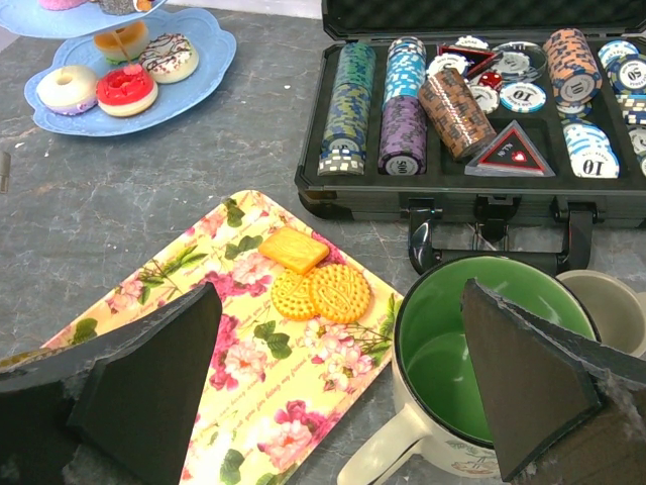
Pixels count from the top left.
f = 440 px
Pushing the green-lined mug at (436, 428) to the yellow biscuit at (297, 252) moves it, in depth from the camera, farther
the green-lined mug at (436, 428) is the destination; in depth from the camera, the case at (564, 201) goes closer
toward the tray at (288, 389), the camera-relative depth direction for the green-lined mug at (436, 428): farther
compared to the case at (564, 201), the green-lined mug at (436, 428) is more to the left in this shot.
